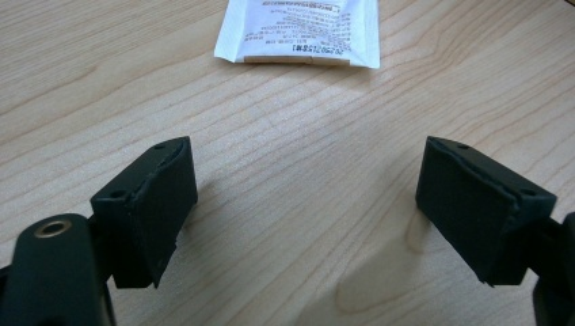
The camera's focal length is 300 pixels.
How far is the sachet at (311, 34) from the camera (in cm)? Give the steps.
True size ≈ 7.0 cm
Edge pixels: (219, 34), (379, 34)
Size in pixels = 379 - 219 = 160 px
Distance = focal length * true size / size in pixels = 300 * 7.0 / 160 = 13.1 cm
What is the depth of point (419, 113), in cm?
11.7
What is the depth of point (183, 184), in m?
0.082
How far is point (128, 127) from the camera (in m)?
0.112
